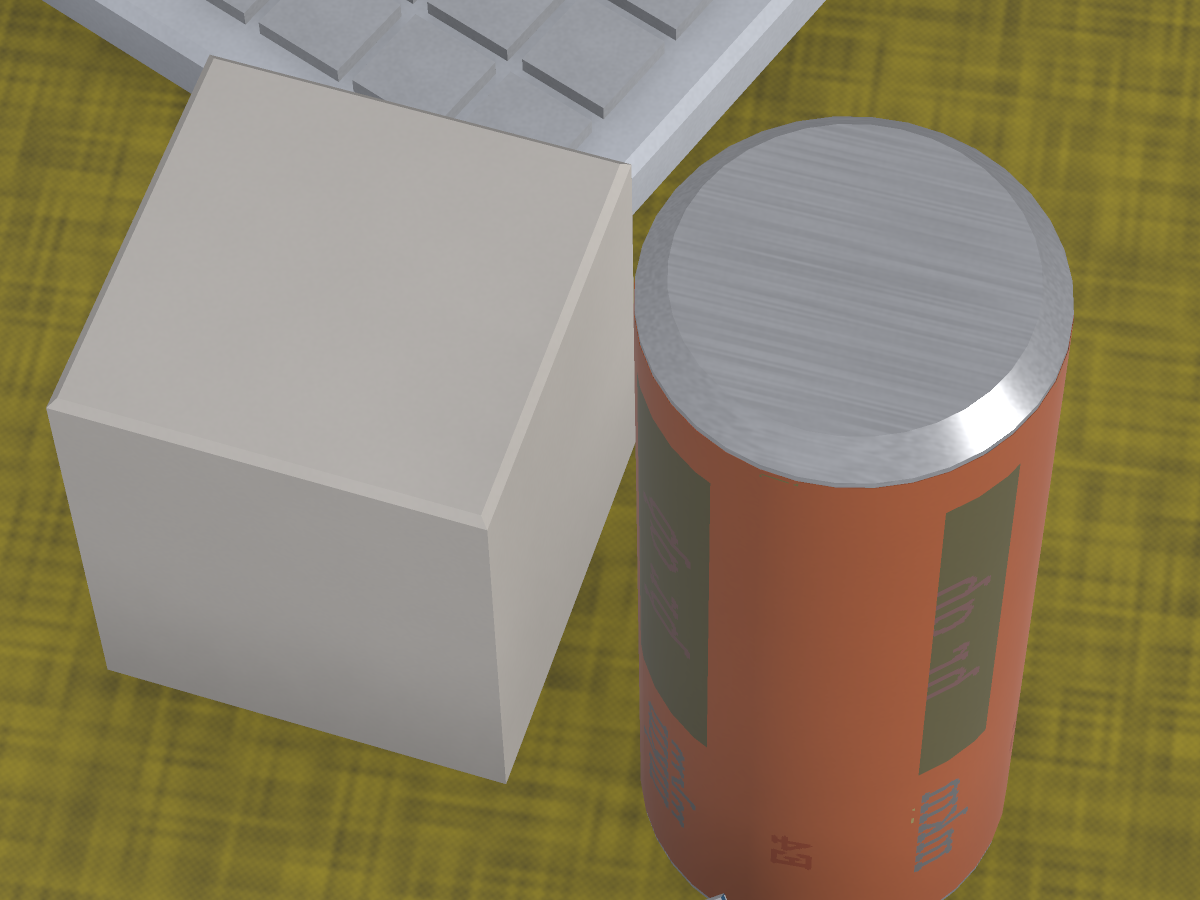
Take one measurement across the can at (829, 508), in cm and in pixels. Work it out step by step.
Actual size ~ 5.2 cm
Opposite edges: (637, 508), (1046, 508)
Size in the image = 1046 - 637 = 409 px
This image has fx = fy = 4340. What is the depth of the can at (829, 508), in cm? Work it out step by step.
Distance from the camera = focal length * actual size / size in the image = 4340 * 5.2 / 409 = 55.2 cm
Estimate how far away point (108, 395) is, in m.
0.581
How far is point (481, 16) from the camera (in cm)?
68.7
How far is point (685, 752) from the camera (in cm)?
58.8
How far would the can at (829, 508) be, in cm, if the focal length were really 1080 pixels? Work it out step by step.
Distance from the camera = focal length * actual size / size in the image = 1080 * 5.2 / 409 = 13.7 cm
